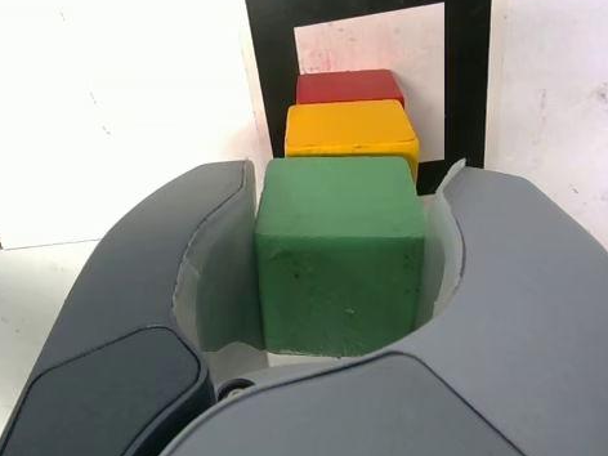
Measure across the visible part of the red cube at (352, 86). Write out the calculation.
Actual size ≈ 4.0 cm
Endpoints: (298, 85), (398, 88)
Size in pixels = √((398 - 298)² + (88 - 85)²) = 100 px
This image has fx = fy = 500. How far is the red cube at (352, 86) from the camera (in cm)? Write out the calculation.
Distance = focal length × actual size / size in pixels = 500 × 4.0 / 100 = 20.0 cm
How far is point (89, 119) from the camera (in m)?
0.239
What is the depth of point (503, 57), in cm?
21.1
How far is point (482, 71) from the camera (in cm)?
21.5
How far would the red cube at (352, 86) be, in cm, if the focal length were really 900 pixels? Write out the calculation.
Distance = focal length × actual size / size in pixels = 900 × 4.0 / 100 = 36.0 cm
